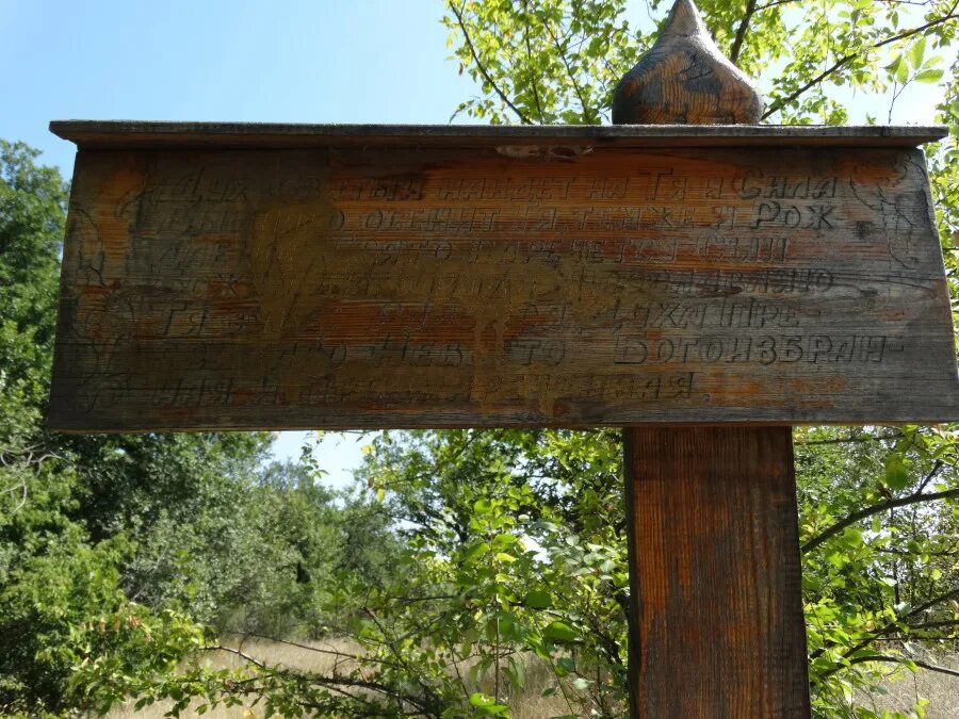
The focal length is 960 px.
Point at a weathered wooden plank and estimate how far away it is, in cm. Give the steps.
Pixel: (485, 133)
Edges: (50, 127), (945, 133)
Span in the image = sqrt((945 - 50)^2 + (133 - 127)^2) = 895 px
True span ≈ 85.0 cm
Distance from the camera = focal length * true span / span in the image = 960 * 85.0 / 895 = 91.2 cm
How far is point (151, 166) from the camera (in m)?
0.933
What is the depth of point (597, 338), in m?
0.898
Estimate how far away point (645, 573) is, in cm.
93.2
